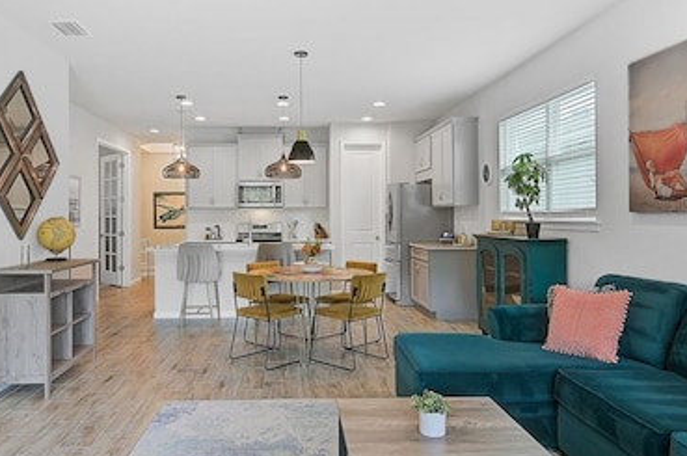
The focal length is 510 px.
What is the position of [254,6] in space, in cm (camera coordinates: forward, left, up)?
(361, 66, 162)

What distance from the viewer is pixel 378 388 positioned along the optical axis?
391cm

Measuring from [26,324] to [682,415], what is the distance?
390 cm

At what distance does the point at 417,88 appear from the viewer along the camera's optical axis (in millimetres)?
6240

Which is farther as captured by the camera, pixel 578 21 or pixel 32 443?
pixel 578 21

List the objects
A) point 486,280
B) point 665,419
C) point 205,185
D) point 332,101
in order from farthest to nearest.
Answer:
point 205,185, point 332,101, point 486,280, point 665,419

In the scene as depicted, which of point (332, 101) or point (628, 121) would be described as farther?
point (332, 101)

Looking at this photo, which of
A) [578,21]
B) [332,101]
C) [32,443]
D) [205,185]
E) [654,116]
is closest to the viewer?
[32,443]

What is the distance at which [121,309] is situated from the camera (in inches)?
272

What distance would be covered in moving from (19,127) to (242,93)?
9.44ft

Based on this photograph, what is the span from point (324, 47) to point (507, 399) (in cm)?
326

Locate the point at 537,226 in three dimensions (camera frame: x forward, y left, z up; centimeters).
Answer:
(462, -167, 3)

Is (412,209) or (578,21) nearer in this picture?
(578,21)

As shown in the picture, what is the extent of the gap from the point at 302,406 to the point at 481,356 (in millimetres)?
1252

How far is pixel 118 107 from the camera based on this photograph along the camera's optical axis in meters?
6.85

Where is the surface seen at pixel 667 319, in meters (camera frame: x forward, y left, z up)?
(2.96, -1.75, -0.49)

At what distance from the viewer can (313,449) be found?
282cm

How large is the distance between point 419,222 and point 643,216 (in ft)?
13.5

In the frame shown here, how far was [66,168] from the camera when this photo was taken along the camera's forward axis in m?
4.56

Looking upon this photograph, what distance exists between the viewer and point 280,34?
4.20 m

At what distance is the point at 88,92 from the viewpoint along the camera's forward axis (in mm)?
5965

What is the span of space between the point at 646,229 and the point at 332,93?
3897 mm

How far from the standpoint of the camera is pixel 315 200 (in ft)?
28.4
